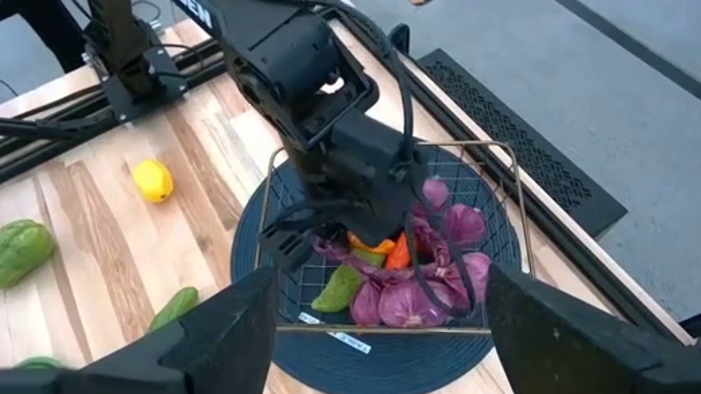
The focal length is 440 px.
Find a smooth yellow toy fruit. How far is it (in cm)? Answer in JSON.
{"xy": [153, 178], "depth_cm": 63.3}
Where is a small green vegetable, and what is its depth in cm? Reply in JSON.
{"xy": [332, 301], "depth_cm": 52.8}
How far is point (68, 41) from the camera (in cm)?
100.8
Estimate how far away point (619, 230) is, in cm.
149.8
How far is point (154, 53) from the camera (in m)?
0.747
